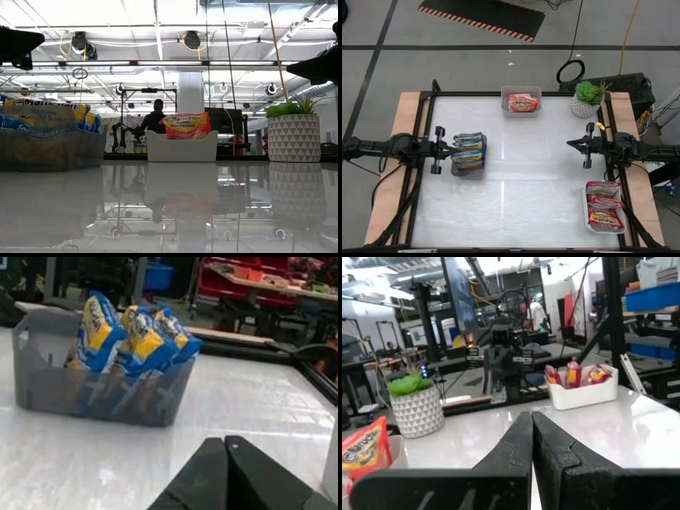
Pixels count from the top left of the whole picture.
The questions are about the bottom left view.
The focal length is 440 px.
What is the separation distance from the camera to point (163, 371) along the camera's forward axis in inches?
17.99

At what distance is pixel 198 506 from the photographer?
6.8cm

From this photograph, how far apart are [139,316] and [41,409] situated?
5.98 inches

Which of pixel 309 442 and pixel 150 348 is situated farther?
pixel 309 442

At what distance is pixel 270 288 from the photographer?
9.677ft

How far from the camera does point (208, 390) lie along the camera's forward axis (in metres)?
0.608

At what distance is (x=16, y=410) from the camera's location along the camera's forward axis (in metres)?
0.460

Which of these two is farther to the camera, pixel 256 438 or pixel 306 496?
pixel 256 438

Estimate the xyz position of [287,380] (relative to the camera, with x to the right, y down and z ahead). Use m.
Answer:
(0.195, -0.006, 0.710)

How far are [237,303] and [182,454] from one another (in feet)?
9.797

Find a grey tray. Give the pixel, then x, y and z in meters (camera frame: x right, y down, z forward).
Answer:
(99,390), at (-0.073, 0.007, 0.455)

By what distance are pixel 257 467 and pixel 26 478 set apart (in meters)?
0.312

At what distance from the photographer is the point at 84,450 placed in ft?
1.362

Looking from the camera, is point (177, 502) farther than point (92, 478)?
No

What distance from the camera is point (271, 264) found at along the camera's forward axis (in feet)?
14.540

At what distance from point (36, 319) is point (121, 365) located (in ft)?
0.482

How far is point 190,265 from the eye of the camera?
14.825 ft

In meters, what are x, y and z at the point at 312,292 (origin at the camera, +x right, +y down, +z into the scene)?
(1.020, -0.644, 3.045)
